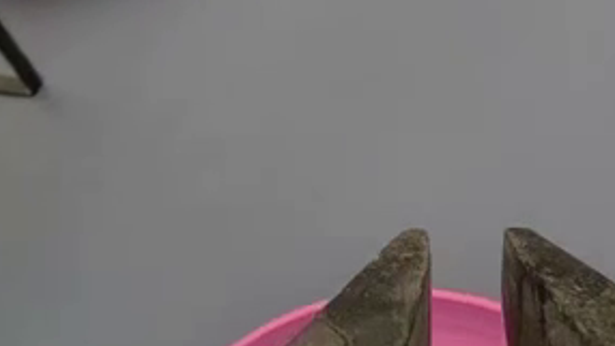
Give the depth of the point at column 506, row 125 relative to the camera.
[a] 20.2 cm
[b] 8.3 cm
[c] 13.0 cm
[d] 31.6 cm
[d]
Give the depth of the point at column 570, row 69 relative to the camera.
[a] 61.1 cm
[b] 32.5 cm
[b]
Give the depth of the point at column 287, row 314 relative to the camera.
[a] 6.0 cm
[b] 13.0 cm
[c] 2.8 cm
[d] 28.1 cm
[d]
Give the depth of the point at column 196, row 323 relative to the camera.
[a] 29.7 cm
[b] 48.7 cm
[a]
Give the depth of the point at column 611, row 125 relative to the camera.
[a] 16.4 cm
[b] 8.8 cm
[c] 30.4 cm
[c]
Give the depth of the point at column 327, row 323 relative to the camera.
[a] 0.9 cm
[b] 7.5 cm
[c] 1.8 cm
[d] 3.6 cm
[b]
